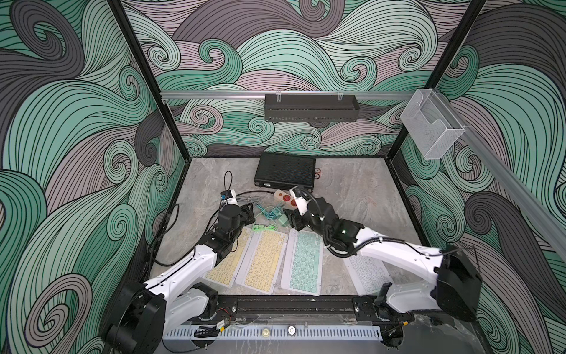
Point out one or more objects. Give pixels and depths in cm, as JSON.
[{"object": "black flat box", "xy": [298, 169], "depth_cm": 113.2}]
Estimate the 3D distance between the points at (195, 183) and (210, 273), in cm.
47.3
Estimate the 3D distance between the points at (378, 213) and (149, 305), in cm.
94.5
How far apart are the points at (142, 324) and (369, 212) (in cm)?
91.4
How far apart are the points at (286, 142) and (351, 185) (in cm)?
41.5
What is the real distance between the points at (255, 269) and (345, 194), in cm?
56.1
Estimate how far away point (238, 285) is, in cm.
79.7
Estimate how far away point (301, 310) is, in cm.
76.1
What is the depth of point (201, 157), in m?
1.259
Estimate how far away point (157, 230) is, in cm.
98.6
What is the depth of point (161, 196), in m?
1.025
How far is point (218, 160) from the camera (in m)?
1.225
